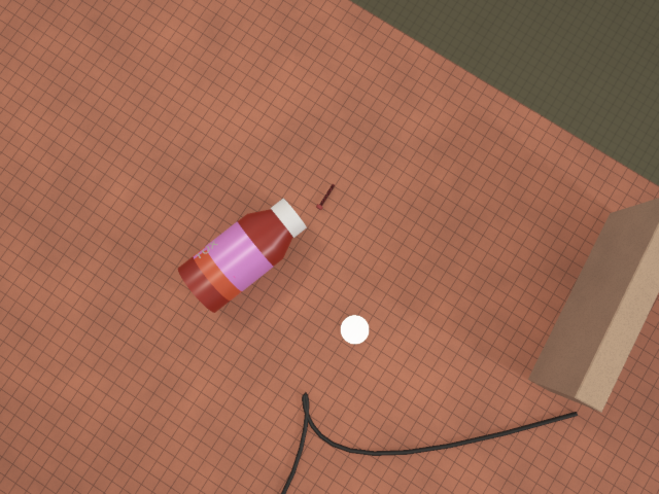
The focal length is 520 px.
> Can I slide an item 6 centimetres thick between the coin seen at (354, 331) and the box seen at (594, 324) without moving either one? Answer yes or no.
yes
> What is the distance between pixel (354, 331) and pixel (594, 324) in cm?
18 centimetres
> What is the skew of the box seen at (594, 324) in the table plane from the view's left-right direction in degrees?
61 deg
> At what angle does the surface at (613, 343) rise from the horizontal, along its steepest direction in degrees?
0 deg
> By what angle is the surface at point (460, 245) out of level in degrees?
0 deg
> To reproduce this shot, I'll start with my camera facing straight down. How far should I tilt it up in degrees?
6 deg
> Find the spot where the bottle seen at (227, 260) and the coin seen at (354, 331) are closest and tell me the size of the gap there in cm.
7 centimetres
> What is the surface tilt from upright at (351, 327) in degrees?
90 deg
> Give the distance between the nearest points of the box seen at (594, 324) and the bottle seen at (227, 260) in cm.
22 centimetres
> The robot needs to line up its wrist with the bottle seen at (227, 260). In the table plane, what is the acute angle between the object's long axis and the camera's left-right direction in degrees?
39 deg
